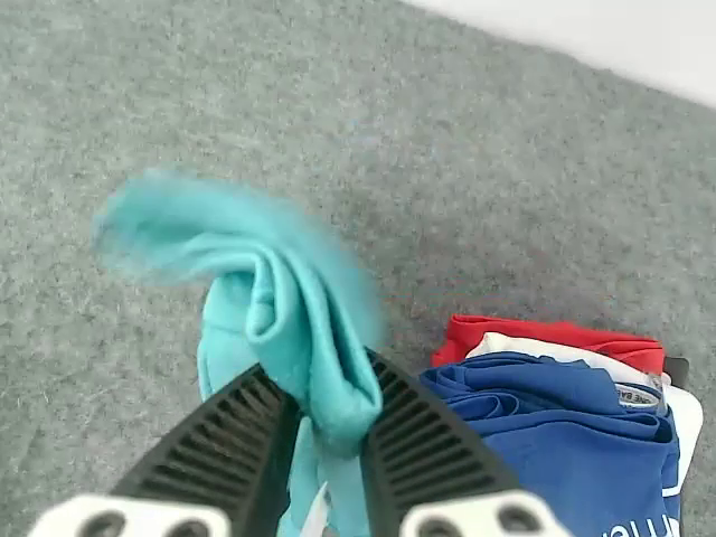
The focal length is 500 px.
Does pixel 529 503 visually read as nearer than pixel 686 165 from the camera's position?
Yes

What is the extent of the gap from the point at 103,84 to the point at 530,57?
1.073 ft

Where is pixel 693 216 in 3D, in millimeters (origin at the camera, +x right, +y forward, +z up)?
(255, 399, 41)

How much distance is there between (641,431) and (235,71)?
350 mm

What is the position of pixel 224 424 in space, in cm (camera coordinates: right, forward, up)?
(-2.8, 9.7, -3.0)

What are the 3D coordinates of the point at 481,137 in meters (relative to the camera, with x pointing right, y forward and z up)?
(0.087, 0.390, 0.102)

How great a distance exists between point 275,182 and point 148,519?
0.306 metres

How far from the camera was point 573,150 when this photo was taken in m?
0.398

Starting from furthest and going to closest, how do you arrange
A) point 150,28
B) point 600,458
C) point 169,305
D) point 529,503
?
point 150,28 → point 169,305 → point 600,458 → point 529,503

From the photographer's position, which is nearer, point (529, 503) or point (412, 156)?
point (529, 503)

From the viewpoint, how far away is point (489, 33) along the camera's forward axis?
0.413 meters

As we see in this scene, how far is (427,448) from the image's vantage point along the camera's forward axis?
0.305 ft

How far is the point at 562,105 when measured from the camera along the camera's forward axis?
0.406 meters

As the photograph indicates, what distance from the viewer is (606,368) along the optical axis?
297 millimetres

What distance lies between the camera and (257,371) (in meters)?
0.114

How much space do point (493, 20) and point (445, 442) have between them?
40.1 cm

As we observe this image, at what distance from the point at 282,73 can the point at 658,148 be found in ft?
0.998

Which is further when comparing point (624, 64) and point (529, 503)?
point (624, 64)

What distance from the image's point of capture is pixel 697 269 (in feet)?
1.274

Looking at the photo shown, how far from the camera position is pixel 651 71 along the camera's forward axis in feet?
1.360

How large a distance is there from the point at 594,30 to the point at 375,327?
292mm

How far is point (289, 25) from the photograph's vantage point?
39.0cm

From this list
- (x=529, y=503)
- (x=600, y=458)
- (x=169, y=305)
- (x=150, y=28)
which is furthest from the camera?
(x=150, y=28)
